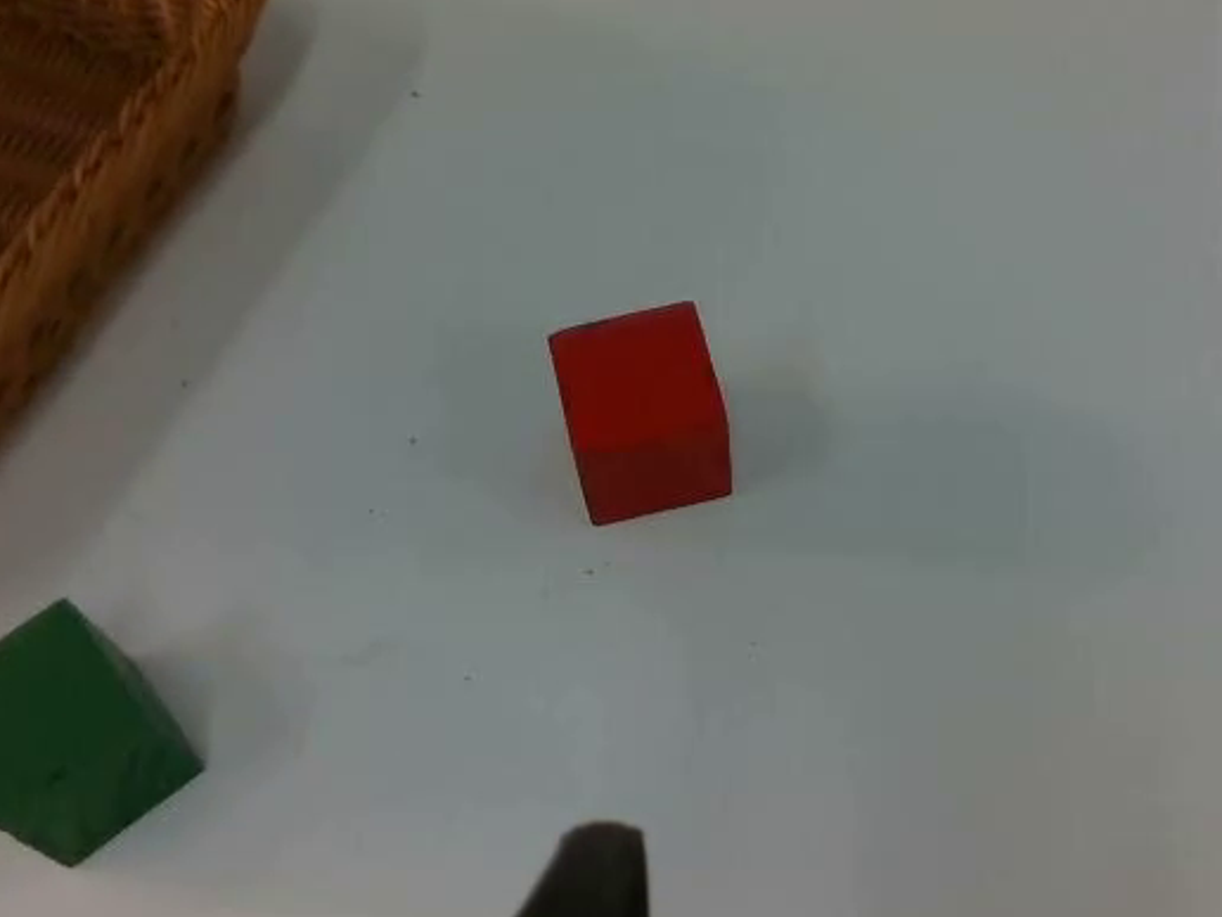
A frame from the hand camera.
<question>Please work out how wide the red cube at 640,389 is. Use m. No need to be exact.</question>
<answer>0.05</answer>
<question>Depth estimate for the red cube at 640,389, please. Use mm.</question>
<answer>452</answer>
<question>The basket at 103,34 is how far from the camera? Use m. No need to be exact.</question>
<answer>0.59</answer>
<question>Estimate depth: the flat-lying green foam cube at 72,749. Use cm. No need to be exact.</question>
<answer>40</answer>
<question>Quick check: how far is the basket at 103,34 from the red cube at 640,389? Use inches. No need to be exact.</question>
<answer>12</answer>
